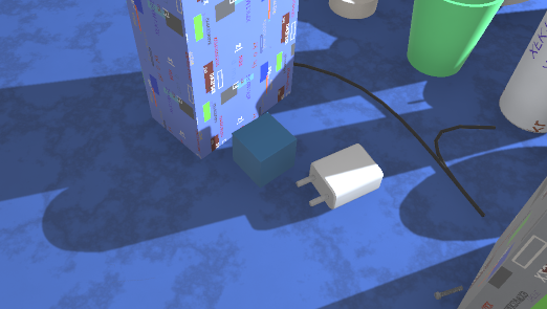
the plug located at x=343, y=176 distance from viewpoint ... 0.37 m.
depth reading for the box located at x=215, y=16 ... 0.32 m.
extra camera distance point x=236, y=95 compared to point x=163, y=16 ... 0.08 m.
